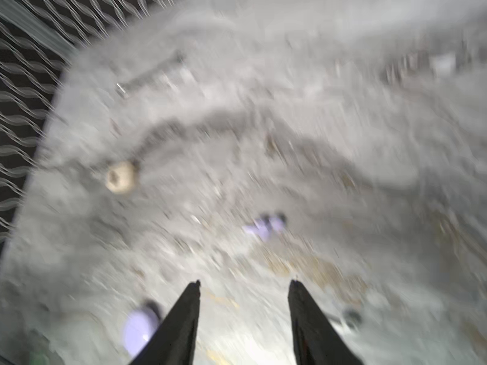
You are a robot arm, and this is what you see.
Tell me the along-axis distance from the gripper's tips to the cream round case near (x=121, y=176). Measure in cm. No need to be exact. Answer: about 24 centimetres
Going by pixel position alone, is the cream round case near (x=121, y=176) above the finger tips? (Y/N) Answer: Y
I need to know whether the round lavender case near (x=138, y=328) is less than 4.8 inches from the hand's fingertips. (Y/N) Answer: N
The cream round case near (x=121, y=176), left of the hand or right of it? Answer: left
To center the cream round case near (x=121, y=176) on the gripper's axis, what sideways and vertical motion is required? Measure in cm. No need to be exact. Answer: 20 centimetres to the left and 6 centimetres down
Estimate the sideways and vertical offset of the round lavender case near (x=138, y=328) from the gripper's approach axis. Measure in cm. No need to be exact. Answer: 13 centimetres to the left and 18 centimetres down
